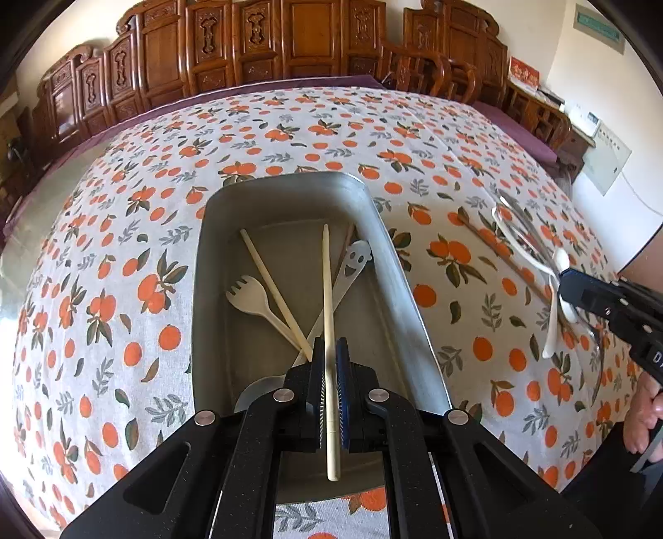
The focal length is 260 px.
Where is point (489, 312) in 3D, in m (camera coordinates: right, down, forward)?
(0.141, 0.027, 0.194)

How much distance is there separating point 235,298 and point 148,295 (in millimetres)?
96

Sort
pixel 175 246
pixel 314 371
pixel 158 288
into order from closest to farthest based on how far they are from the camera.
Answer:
pixel 314 371 → pixel 158 288 → pixel 175 246

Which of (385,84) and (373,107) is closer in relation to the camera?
(373,107)

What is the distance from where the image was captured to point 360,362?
0.556ft

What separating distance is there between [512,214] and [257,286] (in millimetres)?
326

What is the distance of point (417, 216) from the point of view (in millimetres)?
249

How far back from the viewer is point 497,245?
0.238 metres

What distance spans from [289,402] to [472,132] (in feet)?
1.932

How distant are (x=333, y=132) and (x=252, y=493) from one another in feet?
1.332

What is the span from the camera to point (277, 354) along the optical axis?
16.8cm

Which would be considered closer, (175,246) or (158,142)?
(175,246)

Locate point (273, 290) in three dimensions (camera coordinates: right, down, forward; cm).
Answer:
(-4.1, 0.5, 17.8)

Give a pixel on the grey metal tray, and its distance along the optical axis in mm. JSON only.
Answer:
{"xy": [398, 265], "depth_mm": 147}

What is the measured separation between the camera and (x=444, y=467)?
0.056 meters

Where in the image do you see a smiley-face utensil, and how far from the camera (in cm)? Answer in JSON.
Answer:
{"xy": [352, 265], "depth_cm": 18.9}

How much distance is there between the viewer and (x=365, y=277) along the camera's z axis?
0.669ft

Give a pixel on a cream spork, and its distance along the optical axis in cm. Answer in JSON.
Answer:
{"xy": [249, 297], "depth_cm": 16.8}

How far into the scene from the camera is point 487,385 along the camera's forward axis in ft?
0.527

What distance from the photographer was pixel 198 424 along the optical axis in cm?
6.1

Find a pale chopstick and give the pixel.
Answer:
(327, 290)
